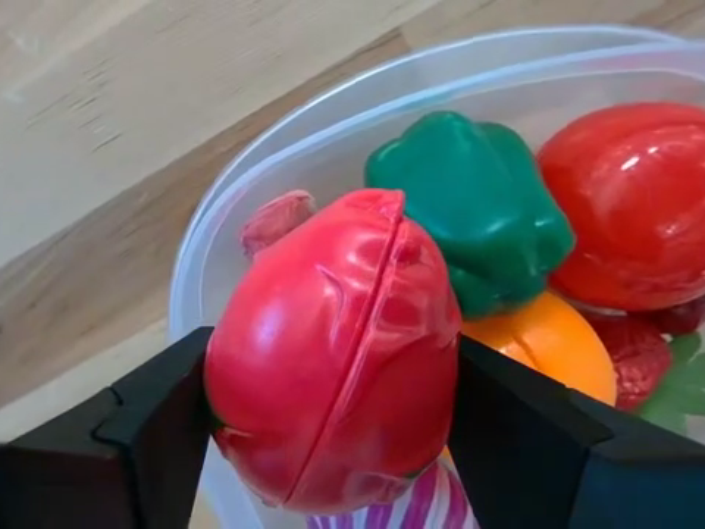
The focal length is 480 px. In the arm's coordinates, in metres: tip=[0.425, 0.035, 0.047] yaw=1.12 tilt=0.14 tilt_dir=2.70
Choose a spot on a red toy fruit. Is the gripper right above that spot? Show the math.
Red toy fruit: at (338, 353)
Where the gripper would land: (332, 351)
Offset right in the picture: about -0.002 m
Offset up in the picture: about 0.013 m
Picture right, in the arm's axes = (cos(yaw), sin(yaw)) = (cos(1.12), sin(1.12)) = (0.436, 0.900)
Picture up, in the arm's axes = (-sin(yaw), cos(yaw)) = (-0.900, 0.436)
Move = offset right * picture right + offset up * picture up = -0.002 * (0.436, 0.900) + 0.013 * (-0.900, 0.436) = (-0.013, 0.004) m
New position = tip + move = (0.425, 0.035) + (-0.013, 0.004) = (0.412, 0.039) m
Distance to move = sqrt((-0.013)^2 + 0.004^2) = 0.014 m
Lined up (within 0.02 m)? 0.014 < 0.02, so yes
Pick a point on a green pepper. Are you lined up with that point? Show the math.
Green pepper: at (478, 206)
Where the gripper would land: (332, 351)
Offset right in the picture: about 0.032 m
Offset up in the picture: about 0.033 m
Picture right, in the arm's axes = (cos(yaw), sin(yaw)) = (cos(1.12), sin(1.12)) = (0.436, 0.900)
Picture up, in the arm's axes = (-sin(yaw), cos(yaw)) = (-0.900, 0.436)
Move = offset right * picture right + offset up * picture up = 0.032 * (0.436, 0.900) + 0.033 * (-0.900, 0.436) = (-0.016, 0.043) m
New position = tip + move = (0.425, 0.035) + (-0.016, 0.043) = (0.409, 0.078) m
Distance to move = sqrt((-0.016)^2 + 0.043^2) = 0.046 m
Lined up (within 0.02 m)? 0.046 >= 0.02, so no
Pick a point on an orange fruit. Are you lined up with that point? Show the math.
Orange fruit: at (544, 346)
Where the gripper would land: (332, 351)
Offset right in the picture: about 0.050 m
Offset up in the picture: about 0.000 m
Picture right, in the arm's axes = (cos(yaw), sin(yaw)) = (cos(1.12), sin(1.12)) = (0.436, 0.900)
Picture up, in the arm's axes = (-sin(yaw), cos(yaw)) = (-0.900, 0.436)
Move = offset right * picture right + offset up * picture up = 0.050 * (0.436, 0.900) + 0.000 * (-0.900, 0.436) = (0.022, 0.045) m
New position = tip + move = (0.425, 0.035) + (0.022, 0.045) = (0.447, 0.080) m
Distance to move = sqrt(0.022^2 + 0.045^2) = 0.050 m
Lined up (within 0.02 m)? 0.050 >= 0.02, so no
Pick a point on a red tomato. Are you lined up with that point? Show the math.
Red tomato: at (652, 199)
Where the gripper would land: (332, 351)
Offset right in the picture: about 0.072 m
Offset up in the picture: about 0.035 m
Picture right, in the arm's axes = (cos(yaw), sin(yaw)) = (cos(1.12), sin(1.12)) = (0.436, 0.900)
Picture up, in the arm's axes = (-sin(yaw), cos(yaw)) = (-0.900, 0.436)
Move = offset right * picture right + offset up * picture up = 0.072 * (0.436, 0.900) + 0.035 * (-0.900, 0.436) = (0.000, 0.080) m
New position = tip + move = (0.425, 0.035) + (0.000, 0.080) = (0.425, 0.115) m
Distance to move = sqrt(0.000^2 + 0.080^2) = 0.080 m
Lined up (within 0.02 m)? 0.080 >= 0.02, so no
